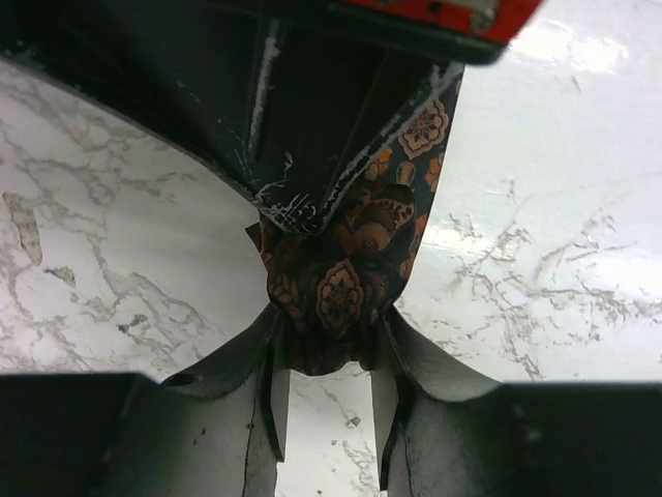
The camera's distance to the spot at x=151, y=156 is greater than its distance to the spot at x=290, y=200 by 3 cm.
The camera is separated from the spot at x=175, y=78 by 7 cm.
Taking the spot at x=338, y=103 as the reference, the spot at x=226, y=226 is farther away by 7 cm.
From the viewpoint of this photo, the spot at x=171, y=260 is 15 cm away.
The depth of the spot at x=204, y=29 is 6 cm.
